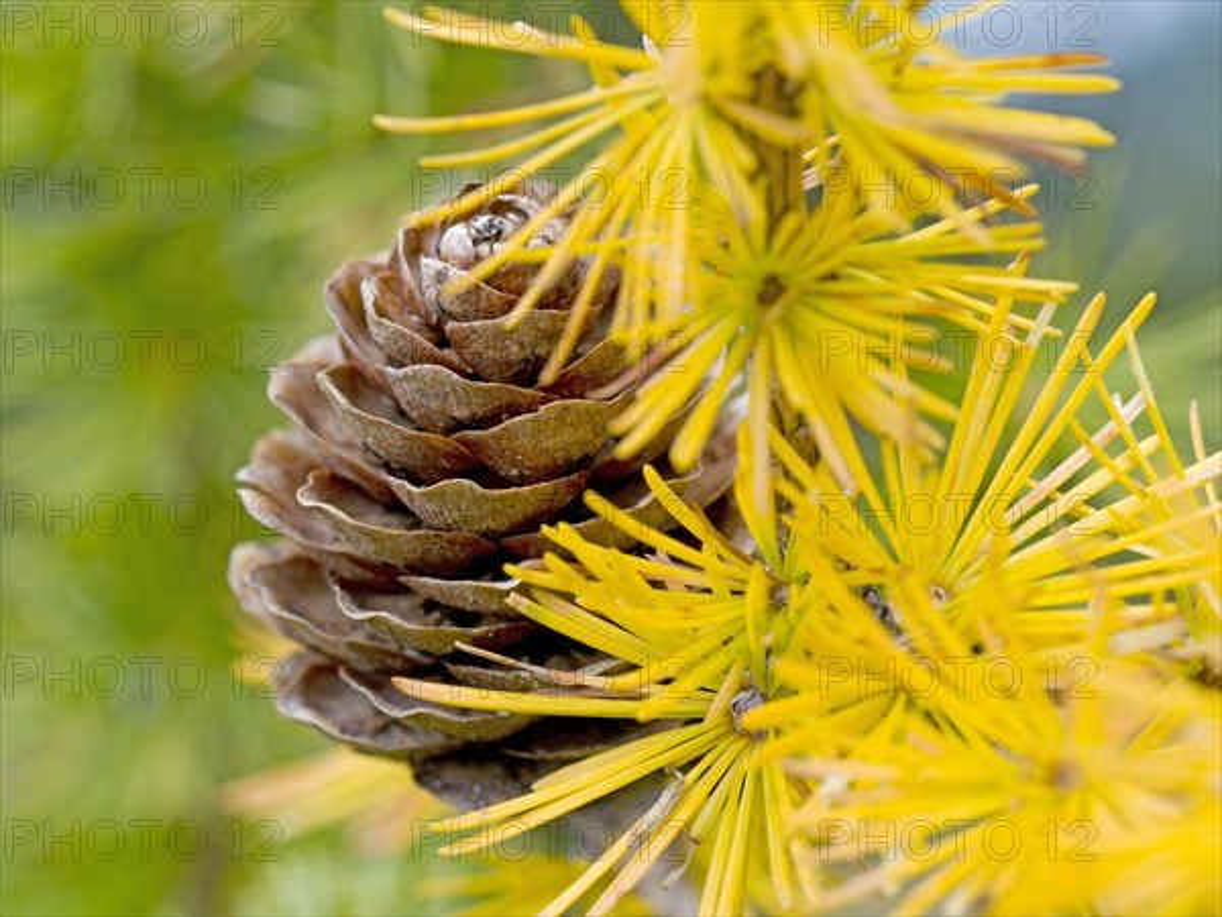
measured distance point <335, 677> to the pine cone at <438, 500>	0.017 m
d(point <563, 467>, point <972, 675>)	0.027 m
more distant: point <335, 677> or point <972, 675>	point <335, 677>
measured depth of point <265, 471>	0.112 m
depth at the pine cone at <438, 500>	0.101 m
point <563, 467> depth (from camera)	0.101 m
